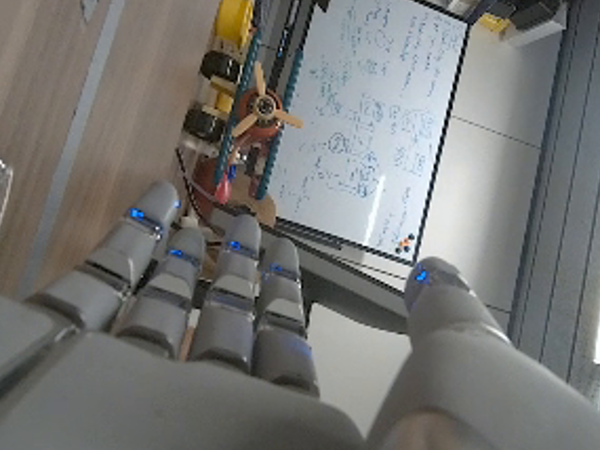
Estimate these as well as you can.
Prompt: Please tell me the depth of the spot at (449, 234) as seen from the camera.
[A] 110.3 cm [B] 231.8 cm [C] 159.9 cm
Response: [B]

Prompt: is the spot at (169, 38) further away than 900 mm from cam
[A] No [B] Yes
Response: [A]

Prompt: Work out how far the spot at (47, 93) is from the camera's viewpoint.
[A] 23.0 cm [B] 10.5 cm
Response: [A]

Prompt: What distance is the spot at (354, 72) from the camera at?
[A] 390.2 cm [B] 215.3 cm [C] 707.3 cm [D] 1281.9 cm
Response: [B]

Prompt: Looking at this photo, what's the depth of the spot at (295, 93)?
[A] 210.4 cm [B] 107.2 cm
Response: [A]

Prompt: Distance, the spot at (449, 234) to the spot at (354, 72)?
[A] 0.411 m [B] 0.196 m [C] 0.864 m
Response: [C]

